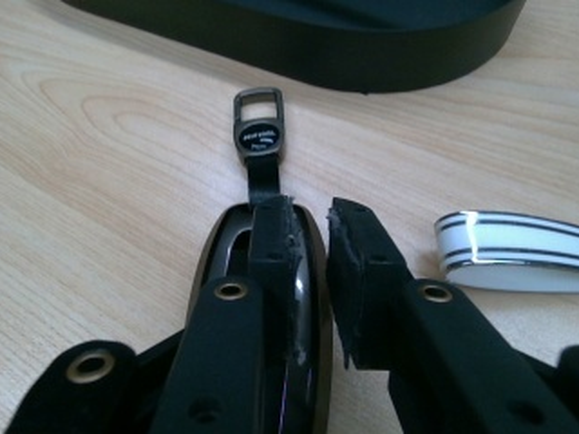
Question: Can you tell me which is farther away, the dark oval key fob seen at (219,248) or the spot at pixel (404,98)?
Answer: The spot at pixel (404,98).

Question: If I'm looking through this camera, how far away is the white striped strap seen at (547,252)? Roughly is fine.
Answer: Around 11 cm.

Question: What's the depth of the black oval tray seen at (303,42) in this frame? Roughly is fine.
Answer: Around 16 cm.

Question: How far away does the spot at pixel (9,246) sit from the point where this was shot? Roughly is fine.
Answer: Around 14 cm.

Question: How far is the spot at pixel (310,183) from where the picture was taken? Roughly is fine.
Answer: Around 15 cm.

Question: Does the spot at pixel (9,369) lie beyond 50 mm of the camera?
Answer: Yep.

